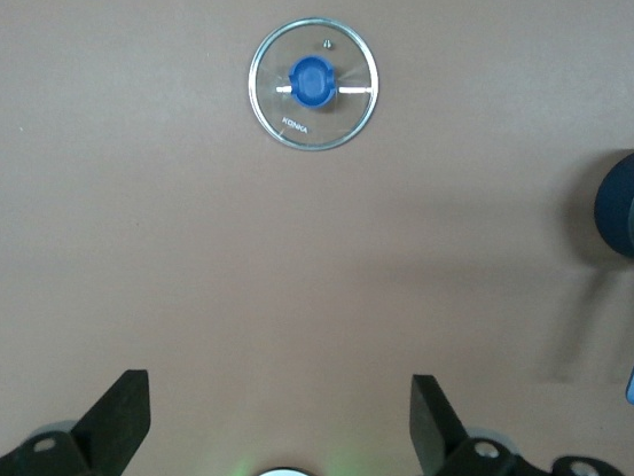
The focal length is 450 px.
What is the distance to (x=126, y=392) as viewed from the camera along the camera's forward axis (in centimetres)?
13.2

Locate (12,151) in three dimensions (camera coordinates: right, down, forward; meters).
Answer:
(-0.435, -0.122, 0.618)

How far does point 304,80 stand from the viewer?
0.546 m

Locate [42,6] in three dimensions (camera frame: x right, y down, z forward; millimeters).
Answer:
(-365, -309, 576)

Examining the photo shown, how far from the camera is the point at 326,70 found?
541 millimetres

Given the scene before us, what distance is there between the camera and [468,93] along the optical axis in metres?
0.598

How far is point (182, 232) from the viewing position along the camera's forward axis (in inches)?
25.28

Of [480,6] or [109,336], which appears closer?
[480,6]

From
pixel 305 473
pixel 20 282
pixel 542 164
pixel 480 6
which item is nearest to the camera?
pixel 480 6

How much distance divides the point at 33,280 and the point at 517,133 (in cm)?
73.5

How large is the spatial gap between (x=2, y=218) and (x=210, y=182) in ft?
1.034

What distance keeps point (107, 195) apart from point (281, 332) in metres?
0.324

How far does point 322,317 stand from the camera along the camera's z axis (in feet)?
2.195

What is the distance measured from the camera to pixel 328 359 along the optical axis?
26.92 inches

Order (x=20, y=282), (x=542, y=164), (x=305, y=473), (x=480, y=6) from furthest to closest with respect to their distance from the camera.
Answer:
(x=305, y=473) → (x=20, y=282) → (x=542, y=164) → (x=480, y=6)

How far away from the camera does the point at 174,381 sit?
694 millimetres

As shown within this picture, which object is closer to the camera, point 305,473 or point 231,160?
point 231,160

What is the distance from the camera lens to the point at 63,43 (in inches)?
23.06

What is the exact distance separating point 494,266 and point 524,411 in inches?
9.61

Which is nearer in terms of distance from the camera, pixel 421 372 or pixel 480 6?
pixel 480 6

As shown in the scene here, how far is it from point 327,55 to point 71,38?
13.62 inches

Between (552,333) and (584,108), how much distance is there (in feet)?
1.071

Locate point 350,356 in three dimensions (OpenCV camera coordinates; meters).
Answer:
(0.051, 0.180, 0.682)
